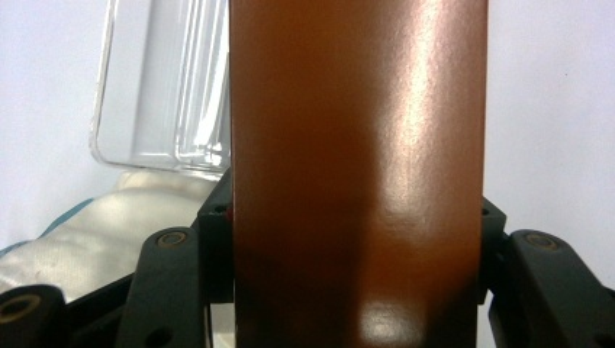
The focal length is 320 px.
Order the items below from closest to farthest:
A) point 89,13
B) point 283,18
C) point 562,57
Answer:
point 283,18 → point 562,57 → point 89,13

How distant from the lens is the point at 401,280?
7.0 cm

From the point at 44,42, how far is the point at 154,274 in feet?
0.88

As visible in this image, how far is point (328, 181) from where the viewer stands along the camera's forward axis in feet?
0.23

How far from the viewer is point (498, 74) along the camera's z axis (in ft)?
0.67

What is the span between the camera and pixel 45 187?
239mm

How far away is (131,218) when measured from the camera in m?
0.15

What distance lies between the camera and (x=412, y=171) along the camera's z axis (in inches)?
2.69

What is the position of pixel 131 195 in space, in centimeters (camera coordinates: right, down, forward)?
(-9.2, 1.1, 16.4)

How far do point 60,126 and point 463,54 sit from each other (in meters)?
0.28

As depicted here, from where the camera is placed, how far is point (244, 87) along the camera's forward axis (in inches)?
2.67

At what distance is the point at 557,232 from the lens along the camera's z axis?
0.20m

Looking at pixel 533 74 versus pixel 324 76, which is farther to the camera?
pixel 533 74

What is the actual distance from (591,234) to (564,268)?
0.636 ft

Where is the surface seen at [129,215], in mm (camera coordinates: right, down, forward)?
(-87, 20, 153)

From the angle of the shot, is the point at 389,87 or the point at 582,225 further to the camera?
the point at 582,225

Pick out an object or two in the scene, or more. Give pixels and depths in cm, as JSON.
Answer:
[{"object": "box", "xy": [356, 174], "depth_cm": 6.9}]

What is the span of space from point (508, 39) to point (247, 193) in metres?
0.21
